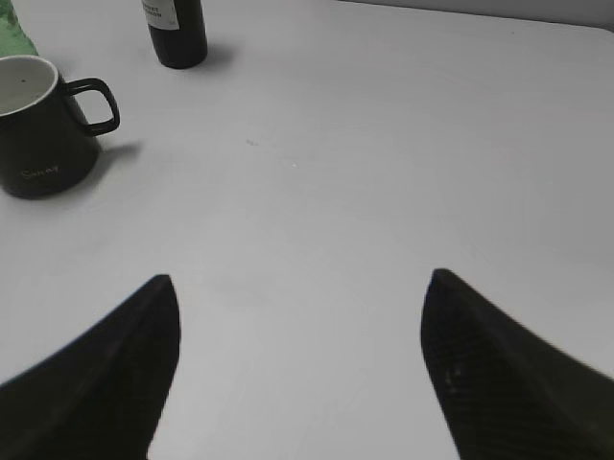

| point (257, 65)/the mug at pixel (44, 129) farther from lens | Point (257, 65) |
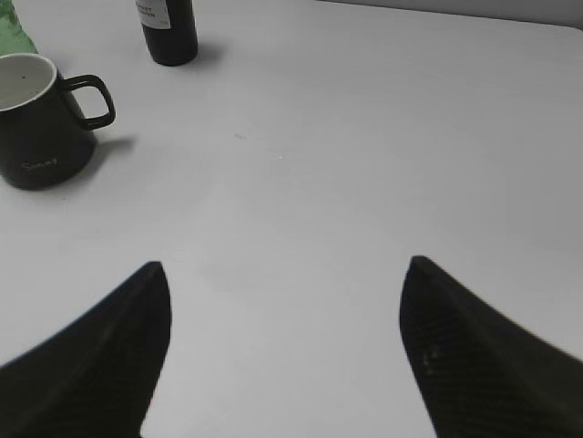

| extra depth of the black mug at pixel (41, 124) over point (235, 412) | 7.1cm |
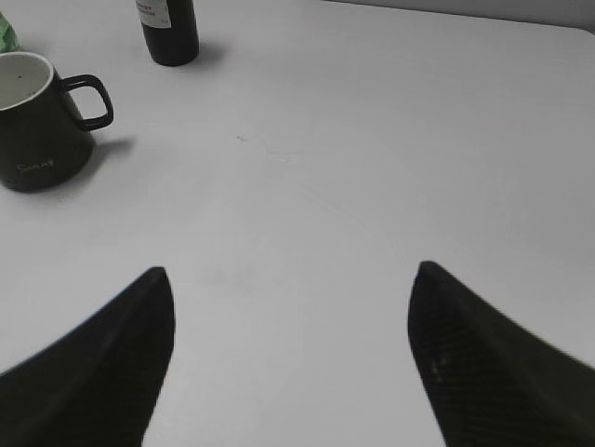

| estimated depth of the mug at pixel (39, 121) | 36.0cm |
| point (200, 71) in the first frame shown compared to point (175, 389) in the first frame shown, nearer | Point (175, 389) in the first frame shown |
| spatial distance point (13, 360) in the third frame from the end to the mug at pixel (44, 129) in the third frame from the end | 16.9cm |
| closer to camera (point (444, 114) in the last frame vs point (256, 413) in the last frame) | Point (256, 413) in the last frame |
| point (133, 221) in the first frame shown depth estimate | 39.4cm |
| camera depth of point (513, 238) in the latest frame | 38.5cm |
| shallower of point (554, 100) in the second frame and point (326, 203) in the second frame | Point (326, 203) in the second frame |
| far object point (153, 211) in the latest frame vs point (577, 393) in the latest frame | Point (153, 211) in the latest frame |
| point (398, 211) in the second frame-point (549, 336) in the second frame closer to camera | Point (549, 336) in the second frame |
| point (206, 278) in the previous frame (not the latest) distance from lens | 35.2cm |
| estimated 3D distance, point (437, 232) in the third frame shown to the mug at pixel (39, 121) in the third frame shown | 33.4cm |
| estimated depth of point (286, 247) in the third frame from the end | 37.9cm |
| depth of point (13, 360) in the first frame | 31.8cm |
